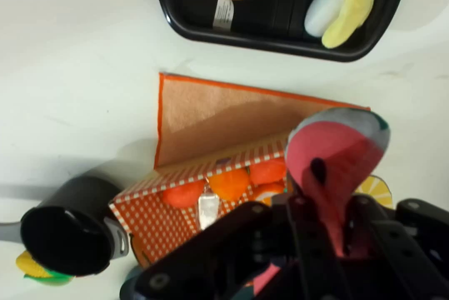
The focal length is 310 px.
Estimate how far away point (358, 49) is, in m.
0.35
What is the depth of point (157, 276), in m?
0.09
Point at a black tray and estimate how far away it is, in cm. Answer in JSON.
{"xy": [308, 48], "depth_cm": 34.7}
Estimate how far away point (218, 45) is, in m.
0.36
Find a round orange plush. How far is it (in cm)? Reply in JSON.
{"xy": [180, 196], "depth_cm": 38.7}
